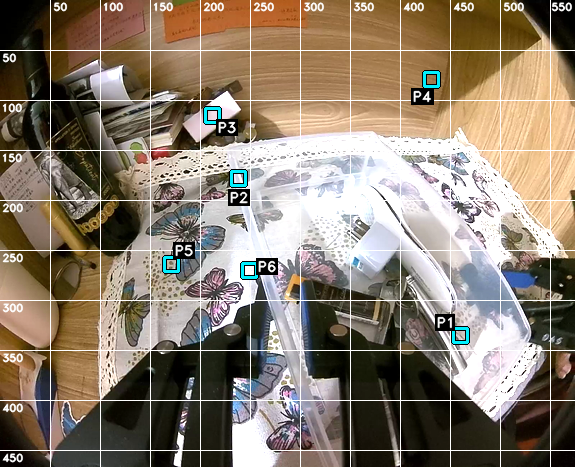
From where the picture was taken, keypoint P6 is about 19.0 cm away.
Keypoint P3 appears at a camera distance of 23.8 cm.
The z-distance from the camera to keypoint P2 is 16.1 cm.
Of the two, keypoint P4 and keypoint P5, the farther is keypoint P4.
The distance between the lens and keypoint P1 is 14.0 cm.
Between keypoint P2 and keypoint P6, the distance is 7.9 cm.
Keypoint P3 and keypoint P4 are 43.3 cm apart.
